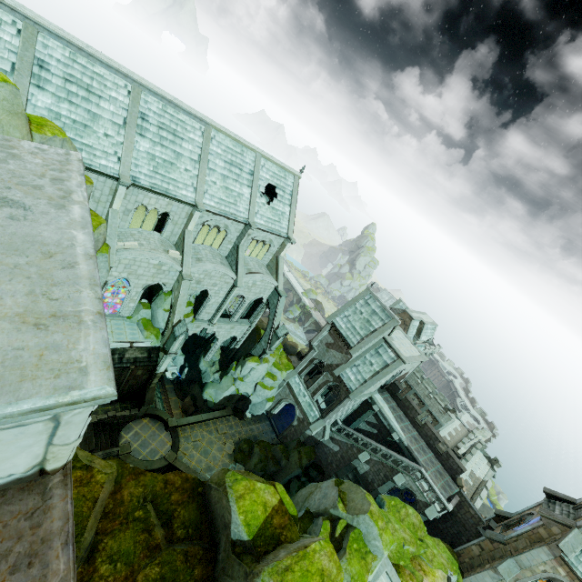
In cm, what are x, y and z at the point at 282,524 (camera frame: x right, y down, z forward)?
(-37, 989, 1234)

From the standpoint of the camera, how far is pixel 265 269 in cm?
3434

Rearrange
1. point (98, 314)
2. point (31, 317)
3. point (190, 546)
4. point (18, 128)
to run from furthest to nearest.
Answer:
point (190, 546)
point (18, 128)
point (98, 314)
point (31, 317)

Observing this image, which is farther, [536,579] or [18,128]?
[536,579]

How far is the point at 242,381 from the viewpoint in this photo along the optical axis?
34.6 meters

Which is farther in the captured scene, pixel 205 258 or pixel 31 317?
pixel 205 258

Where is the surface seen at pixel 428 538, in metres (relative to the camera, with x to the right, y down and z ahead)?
(11.26, 20.25, 23.78)

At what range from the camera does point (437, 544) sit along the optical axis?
79.2 feet

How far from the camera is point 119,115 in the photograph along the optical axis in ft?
69.7

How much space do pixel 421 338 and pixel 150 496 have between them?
4965 centimetres

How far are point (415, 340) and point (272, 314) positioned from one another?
31.2 meters

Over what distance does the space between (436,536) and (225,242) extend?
3521 centimetres

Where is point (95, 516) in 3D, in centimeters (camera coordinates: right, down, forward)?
(-714, 824, 1061)

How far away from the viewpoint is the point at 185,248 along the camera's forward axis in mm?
25891

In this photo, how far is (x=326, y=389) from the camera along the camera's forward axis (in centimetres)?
3781

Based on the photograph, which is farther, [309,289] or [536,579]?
[309,289]

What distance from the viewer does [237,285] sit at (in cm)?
2962

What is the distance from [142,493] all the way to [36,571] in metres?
13.9

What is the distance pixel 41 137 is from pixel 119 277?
42.8 feet

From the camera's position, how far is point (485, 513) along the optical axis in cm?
5684

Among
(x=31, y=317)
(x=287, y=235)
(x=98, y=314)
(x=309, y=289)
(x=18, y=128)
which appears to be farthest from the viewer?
(x=309, y=289)

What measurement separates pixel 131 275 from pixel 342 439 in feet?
90.4

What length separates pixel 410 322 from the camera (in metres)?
50.0
